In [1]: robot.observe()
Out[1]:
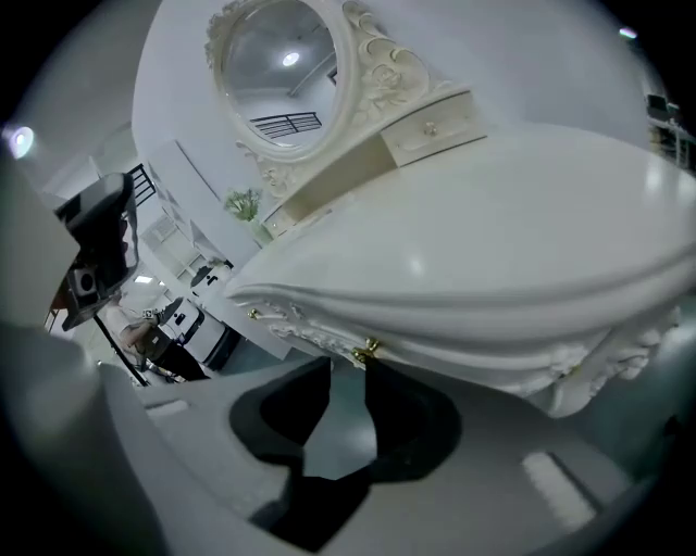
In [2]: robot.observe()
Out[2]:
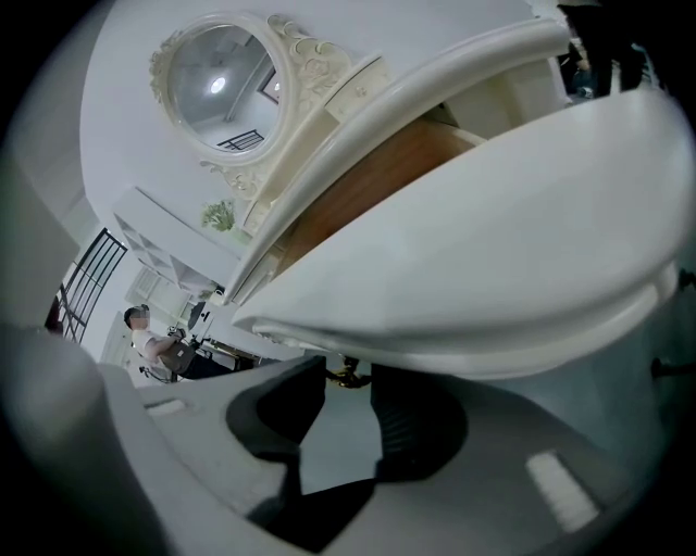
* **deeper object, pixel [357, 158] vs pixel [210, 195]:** Pixel [210, 195]
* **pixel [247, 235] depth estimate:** 70.3 centimetres
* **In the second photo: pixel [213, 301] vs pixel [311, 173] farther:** Pixel [213, 301]
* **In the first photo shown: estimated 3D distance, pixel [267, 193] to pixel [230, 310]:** 93.2 centimetres
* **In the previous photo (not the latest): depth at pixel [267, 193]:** 63.9 centimetres
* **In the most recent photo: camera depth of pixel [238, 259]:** 114.9 centimetres
